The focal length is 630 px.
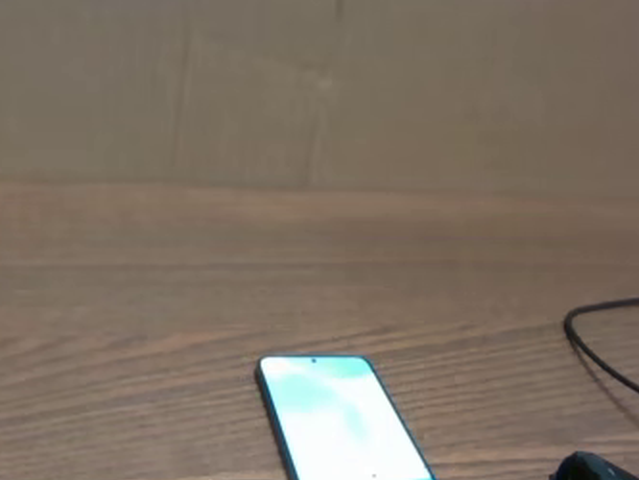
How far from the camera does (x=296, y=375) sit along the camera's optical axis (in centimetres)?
37.9

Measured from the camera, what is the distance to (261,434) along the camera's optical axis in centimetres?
33.7

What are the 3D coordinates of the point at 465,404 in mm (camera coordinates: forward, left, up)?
(407, -89, -103)

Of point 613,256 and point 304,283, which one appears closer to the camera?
point 304,283

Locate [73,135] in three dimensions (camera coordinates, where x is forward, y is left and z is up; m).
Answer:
(0.564, 0.232, 0.100)

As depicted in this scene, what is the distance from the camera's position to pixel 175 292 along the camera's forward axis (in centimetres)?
44.3

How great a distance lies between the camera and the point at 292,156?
0.664 m

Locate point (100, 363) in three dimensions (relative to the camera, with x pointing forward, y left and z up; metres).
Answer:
(0.355, 0.131, -0.074)

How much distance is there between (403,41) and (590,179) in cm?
32.8

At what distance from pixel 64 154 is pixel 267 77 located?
21.1cm

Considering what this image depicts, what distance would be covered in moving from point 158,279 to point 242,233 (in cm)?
11.8

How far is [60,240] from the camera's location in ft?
1.542

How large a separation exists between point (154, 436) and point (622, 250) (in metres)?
0.559

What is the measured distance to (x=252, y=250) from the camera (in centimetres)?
52.7

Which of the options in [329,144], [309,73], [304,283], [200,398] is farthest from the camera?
[329,144]

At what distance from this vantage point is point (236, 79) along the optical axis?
1.981 feet

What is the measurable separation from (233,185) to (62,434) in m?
0.380

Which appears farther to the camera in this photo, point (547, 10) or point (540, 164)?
point (540, 164)

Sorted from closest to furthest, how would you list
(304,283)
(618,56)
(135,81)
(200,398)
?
(200,398) < (304,283) < (135,81) < (618,56)

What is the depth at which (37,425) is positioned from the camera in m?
0.301

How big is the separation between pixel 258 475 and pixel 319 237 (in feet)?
0.967

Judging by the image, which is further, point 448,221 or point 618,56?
point 618,56

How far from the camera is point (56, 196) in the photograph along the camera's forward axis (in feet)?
1.761
